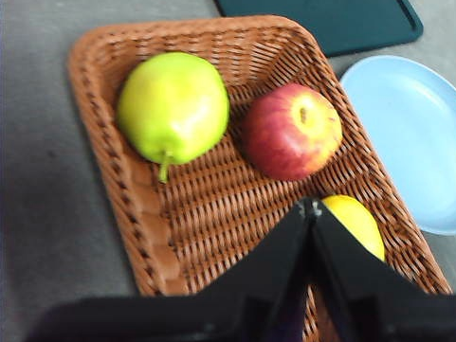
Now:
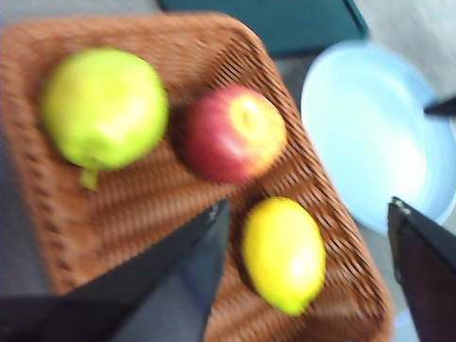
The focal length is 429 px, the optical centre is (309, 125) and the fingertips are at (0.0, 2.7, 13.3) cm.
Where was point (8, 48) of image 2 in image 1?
[86, 53]
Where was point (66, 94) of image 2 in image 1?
[142, 94]
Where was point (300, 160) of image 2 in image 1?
[357, 156]
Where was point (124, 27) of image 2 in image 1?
[188, 31]
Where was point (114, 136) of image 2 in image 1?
[184, 134]
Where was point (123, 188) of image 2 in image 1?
[191, 182]
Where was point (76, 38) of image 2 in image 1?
[143, 41]
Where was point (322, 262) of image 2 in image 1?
[383, 259]
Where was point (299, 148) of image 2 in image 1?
[355, 144]
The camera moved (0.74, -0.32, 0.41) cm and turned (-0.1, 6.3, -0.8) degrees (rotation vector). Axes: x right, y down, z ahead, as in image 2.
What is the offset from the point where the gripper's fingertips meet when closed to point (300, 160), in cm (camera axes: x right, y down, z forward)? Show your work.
Match in image 1: (357, 156)
Lens distortion: small, but the point shifts too little to triangulate reliably
Estimated depth ≈ 35.0 cm
Right of the camera = (x - centre x) · depth / focal length = (300 - 309) · 35.0 / 429 = -0.7 cm
Down from the camera = (y - centre y) · depth / focal length = (160 - 125) · 35.0 / 429 = 2.9 cm
From the fingertips = (right, down, depth) - fingertips = (-0.7, 2.9, 35.0) - (0.0, 2.7, 13.3) = (-0.7, 0.2, 21.7) cm
Between the fingers? no
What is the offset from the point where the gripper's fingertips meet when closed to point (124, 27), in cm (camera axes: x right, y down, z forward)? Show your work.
Match in image 1: (188, 31)
Lens distortion: small, but the point shifts too little to triangulate reliably
Estimated depth ≈ 30.9 cm
Right of the camera = (x - centre x) · depth / focal length = (124 - 309) · 30.9 / 429 = -13.3 cm
Down from the camera = (y - centre y) · depth / focal length = (27 - 125) · 30.9 / 429 = -7.1 cm
From the fingertips = (right, down, depth) - fingertips = (-13.3, -7.1, 30.9) - (0.0, 2.7, 13.3) = (-13.3, -9.8, 17.6) cm
Between the fingers? no
